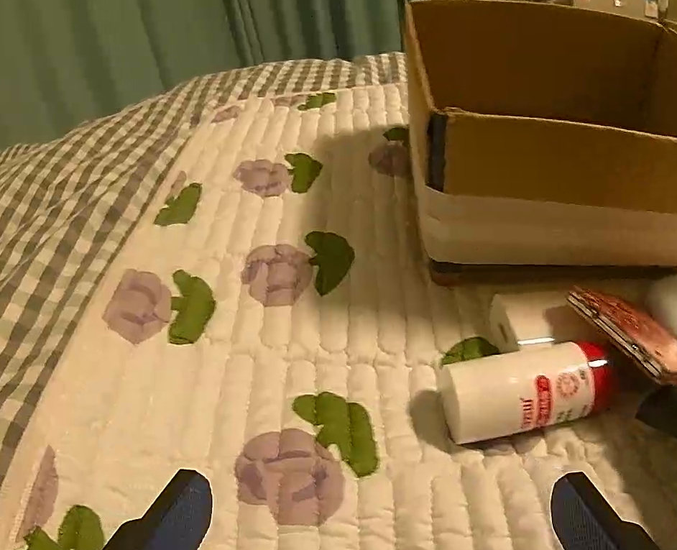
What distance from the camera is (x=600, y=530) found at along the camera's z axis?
0.226ft

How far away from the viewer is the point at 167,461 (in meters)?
0.155

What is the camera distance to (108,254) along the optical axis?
0.732 feet

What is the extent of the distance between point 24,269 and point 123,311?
7.1 cm

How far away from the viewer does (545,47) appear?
0.952 feet

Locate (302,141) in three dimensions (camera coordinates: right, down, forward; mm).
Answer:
(-31, -110, 350)

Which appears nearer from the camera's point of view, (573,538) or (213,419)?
(573,538)

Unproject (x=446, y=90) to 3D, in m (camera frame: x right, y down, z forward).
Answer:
(0.083, -0.152, 0.331)

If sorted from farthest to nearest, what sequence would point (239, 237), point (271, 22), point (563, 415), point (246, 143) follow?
point (271, 22), point (246, 143), point (239, 237), point (563, 415)

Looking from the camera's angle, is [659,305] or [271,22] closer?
[659,305]

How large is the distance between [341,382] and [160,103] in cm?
41.6

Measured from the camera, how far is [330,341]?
215 mm

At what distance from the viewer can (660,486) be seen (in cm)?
13.5

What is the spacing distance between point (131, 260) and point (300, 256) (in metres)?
0.096

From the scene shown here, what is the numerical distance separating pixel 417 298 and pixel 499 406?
85 mm

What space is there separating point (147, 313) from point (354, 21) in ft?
6.833

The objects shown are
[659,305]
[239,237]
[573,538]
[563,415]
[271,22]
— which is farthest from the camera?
[271,22]

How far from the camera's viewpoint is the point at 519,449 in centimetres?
16.5

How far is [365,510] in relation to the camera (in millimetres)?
144

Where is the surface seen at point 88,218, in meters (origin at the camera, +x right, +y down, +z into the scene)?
(-0.151, -0.040, 0.238)

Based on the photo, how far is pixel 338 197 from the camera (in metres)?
0.296

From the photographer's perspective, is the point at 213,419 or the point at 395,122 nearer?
the point at 213,419

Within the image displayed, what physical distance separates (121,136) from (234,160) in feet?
0.519
